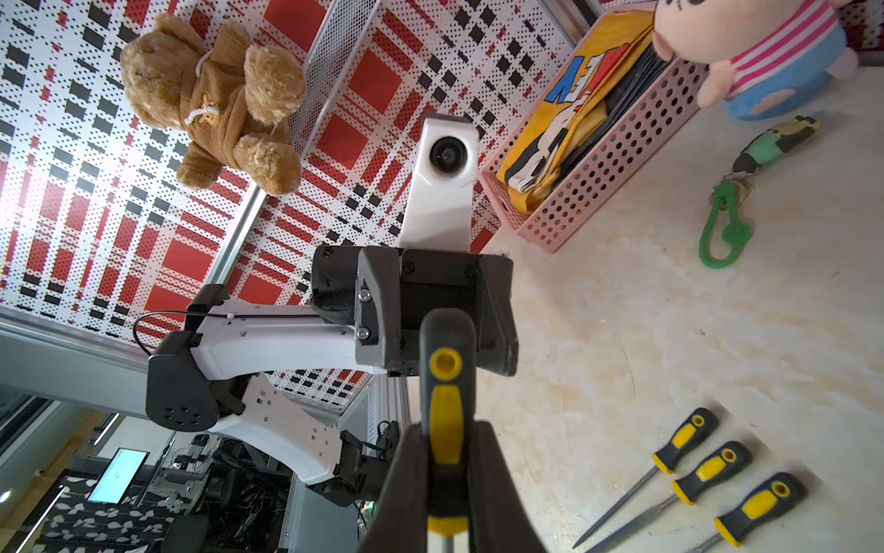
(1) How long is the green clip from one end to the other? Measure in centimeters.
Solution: 8.3 centimetres
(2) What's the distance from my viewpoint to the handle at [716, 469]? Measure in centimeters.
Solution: 23.4 centimetres
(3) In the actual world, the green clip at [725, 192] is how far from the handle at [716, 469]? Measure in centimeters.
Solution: 24.4 centimetres
